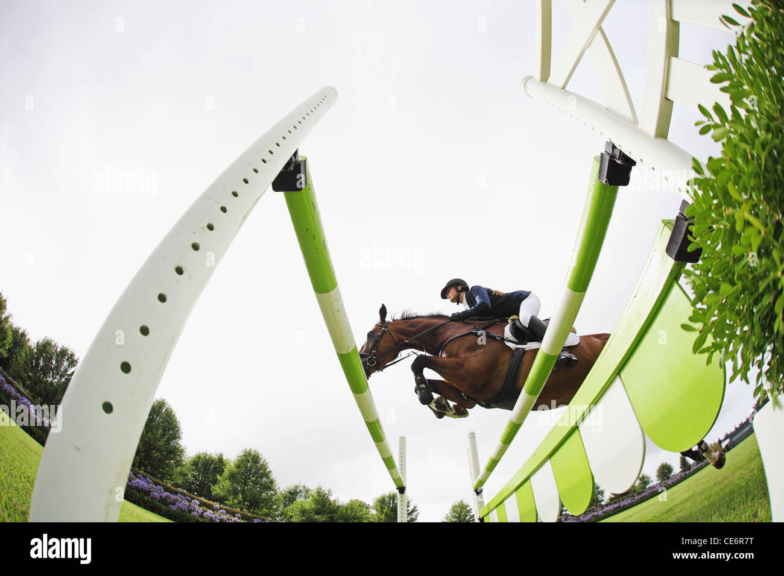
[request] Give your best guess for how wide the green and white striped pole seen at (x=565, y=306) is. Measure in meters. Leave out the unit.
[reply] 0.09
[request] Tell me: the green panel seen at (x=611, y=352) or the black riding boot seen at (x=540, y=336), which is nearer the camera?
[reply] green panel
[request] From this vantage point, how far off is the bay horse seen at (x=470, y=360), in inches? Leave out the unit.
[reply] 120
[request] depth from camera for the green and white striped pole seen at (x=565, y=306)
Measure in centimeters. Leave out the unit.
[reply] 195
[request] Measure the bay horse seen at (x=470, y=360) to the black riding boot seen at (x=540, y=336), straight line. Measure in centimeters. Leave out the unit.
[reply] 53
